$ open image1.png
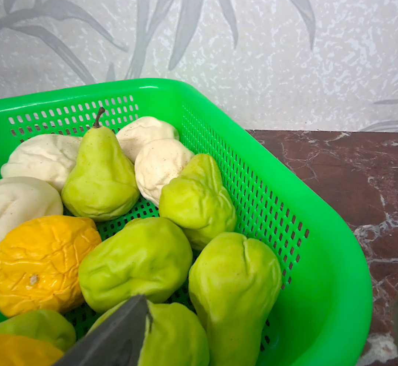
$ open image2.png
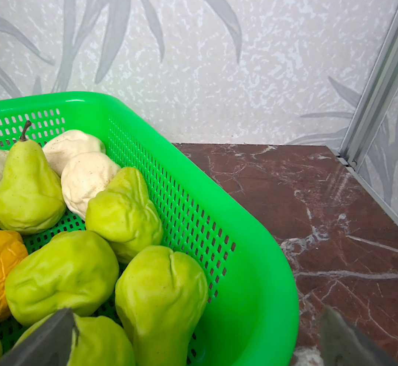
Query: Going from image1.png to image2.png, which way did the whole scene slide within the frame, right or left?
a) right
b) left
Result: b
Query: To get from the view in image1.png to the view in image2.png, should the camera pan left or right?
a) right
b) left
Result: a
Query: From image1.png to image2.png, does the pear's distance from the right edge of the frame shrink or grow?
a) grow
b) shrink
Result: a
